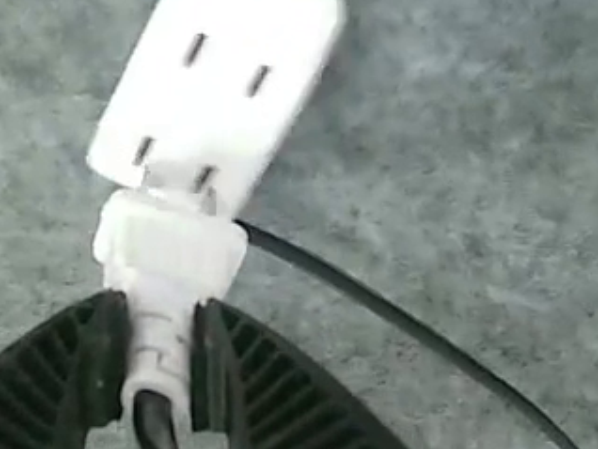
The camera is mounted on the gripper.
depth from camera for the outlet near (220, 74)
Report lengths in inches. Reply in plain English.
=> Roughly 6.0in.
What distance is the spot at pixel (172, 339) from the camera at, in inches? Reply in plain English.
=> 5.2in or so.
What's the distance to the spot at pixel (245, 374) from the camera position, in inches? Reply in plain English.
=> About 4.8in from the camera.
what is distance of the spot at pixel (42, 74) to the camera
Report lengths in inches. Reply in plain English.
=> About 6.7in.
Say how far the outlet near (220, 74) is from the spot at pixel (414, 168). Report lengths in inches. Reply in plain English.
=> approx 2.0in
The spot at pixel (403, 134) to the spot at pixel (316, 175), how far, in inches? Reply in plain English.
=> approx 0.8in
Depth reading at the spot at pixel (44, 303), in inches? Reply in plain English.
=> The spot at pixel (44, 303) sits about 7.7in away.
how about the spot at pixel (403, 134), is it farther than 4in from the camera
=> yes
